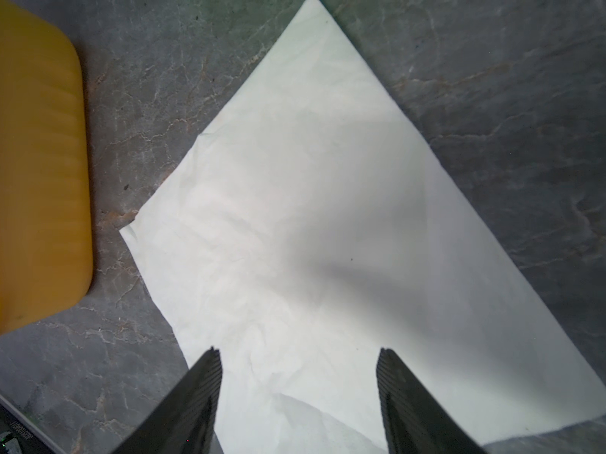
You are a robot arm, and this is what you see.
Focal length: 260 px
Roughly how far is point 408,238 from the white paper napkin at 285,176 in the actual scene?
68 millimetres

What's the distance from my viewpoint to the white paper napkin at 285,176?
137 millimetres

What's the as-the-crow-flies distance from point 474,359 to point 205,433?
109 millimetres

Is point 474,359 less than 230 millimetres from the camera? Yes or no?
yes

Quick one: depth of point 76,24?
205 millimetres

